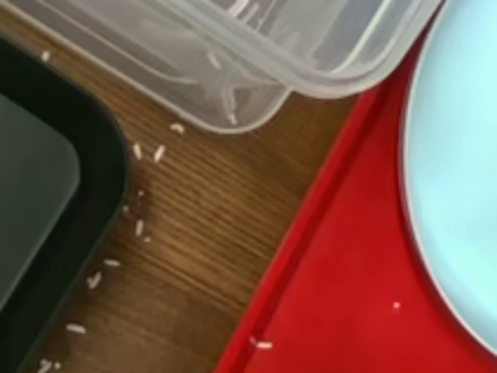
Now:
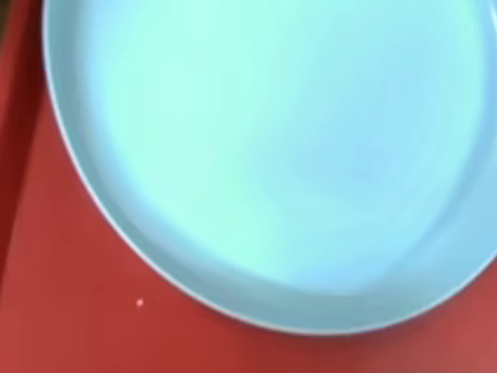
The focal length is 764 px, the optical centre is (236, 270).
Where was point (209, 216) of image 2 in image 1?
[470, 252]
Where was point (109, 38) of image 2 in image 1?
[442, 84]
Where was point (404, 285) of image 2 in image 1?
out of view
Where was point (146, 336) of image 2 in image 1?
[390, 334]
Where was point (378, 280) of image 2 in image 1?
out of view
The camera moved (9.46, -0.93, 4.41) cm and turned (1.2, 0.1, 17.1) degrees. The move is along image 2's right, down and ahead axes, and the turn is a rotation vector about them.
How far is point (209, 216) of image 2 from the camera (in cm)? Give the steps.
In image 1: (470, 252)
Lens distortion: small
With the camera's turn undone = (470, 252) rotated by (-1.2, -0.1, -17.1) degrees = (455, 200)
Disparity in x = 455 − 209 = 246 px
Pixels from centre = 455 − 236 = 219 px
Depth = (focal length × move right − pixels from centre × move ahead) / disparity = (764 × 9.46 − 219 × 4.41) / 246 = (7227.44 − 965.79) / 246 = 6261.65 / 246 = 25.5 cm
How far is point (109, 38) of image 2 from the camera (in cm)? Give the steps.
In image 1: (442, 84)
Lens distortion: small
With the camera's turn undone = (442, 84) rotated by (-1.2, -0.1, -17.1) degrees = (378, 49)
Disparity in x = 378 − 109 = 269 px
Pixels from centre = 378 − 236 = 142 px
Depth = (focal length × move right − pixels from centre × move ahead) / disparity = (764 × 9.46 − 142 × 4.41) / 269 = (7227.44 − 626.22) / 269 = 6601.22 / 269 = 24.5 cm
